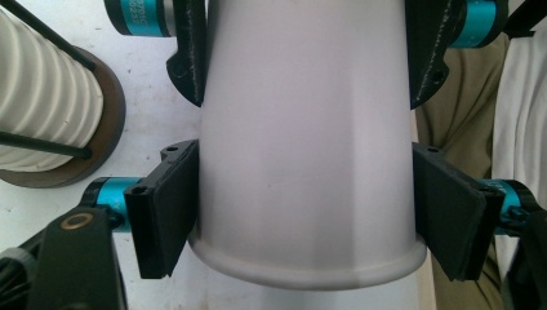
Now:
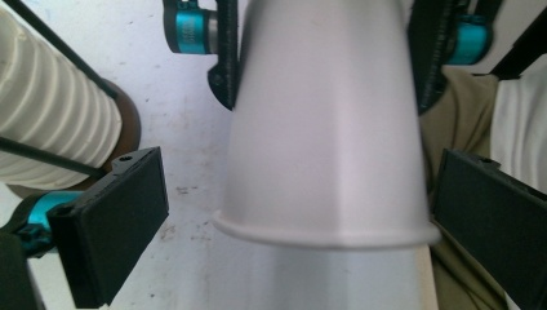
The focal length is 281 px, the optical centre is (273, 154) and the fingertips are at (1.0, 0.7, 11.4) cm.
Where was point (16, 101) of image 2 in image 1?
out of view
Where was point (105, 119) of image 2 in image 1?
[83, 95]
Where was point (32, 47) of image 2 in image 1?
out of view
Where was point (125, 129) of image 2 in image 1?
[108, 104]
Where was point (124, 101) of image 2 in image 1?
[104, 73]
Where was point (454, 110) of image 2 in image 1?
[460, 72]
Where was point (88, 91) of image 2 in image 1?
[60, 64]
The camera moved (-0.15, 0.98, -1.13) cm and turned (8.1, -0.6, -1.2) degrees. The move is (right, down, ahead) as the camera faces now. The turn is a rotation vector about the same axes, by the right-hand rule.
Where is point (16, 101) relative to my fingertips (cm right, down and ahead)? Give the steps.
Same point in image 1: out of view, so can't triangulate
Depth by eye: about 13.5 cm
Right of the camera: about -12.5 cm
Down from the camera: about -2.6 cm
From the fingertips = (right, down, depth) - fingertips = (-12.5, -2.6, 13.5) - (1.0, 0.7, 11.4) = (-13.5, -3.3, 2.1) cm
Between the fingers? no
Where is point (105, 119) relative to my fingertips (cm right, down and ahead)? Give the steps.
Same point in image 1: (83, 95)
Lens distortion: small
Without the rotation = (83, 95) rotated by (-8.1, 0.6, 1.2) degrees = (92, 132)
Disparity in x = 92 - 105 = -13 px
Pixels from centre = 92 - 273 = -181 px
Depth = (focal length * move right - pixels from centre * move ahead) / disparity = (281 * (-0.15) - (-181) * (-1.13)) / (-13) = (-42.15 - 204.53) / (-13) = -246.68 / (-13) = 19.0 cm
Right of the camera = (x - centre x) * depth / focal length = (105 - 273) * 19.0 / 281 = -11.4 cm
Down from the camera = (y - centre y) * depth / focal length = (119 - 154) * 19.0 / 281 = -2.4 cm
From the fingertips = (right, down, depth) - fingertips = (-11.4, -2.4, 19.0) - (1.0, 0.7, 11.4) = (-12.4, -3.1, 7.6) cm
Between the fingers? no
